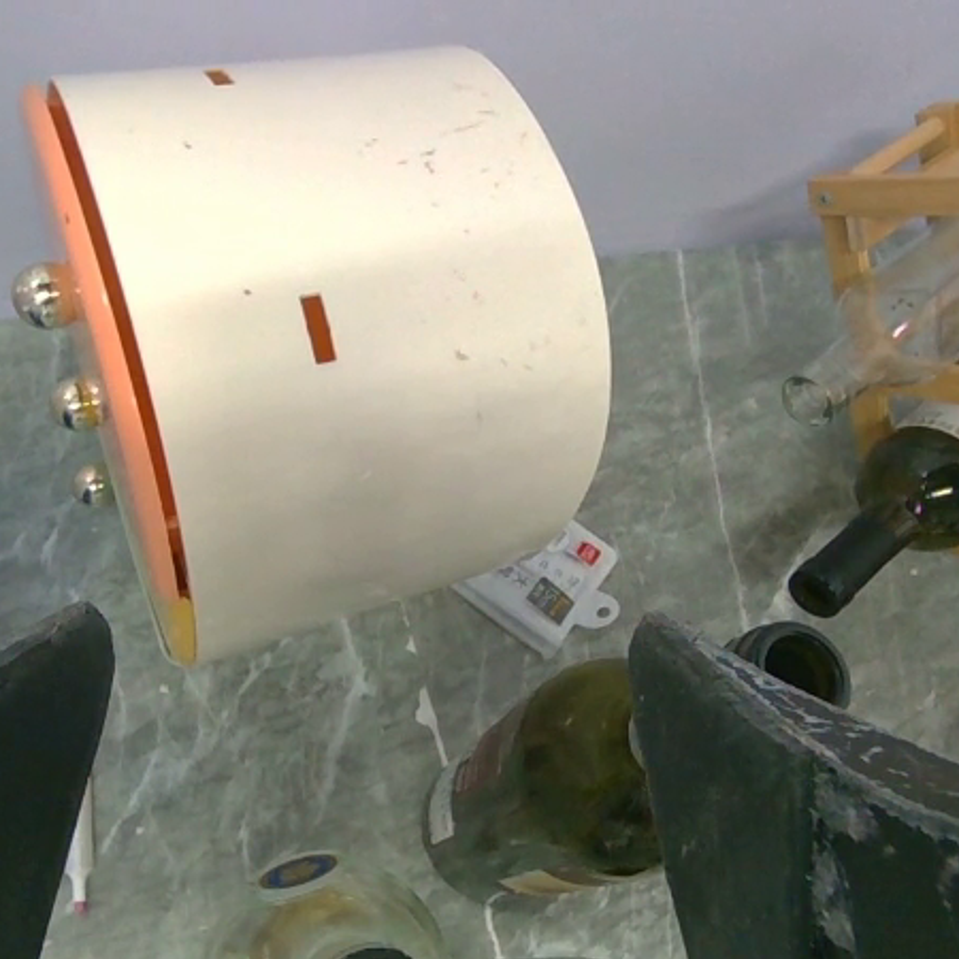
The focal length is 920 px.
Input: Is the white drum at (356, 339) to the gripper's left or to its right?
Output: left
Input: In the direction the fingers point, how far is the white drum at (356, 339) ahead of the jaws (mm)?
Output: 152 millimetres
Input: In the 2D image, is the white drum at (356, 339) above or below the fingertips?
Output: above
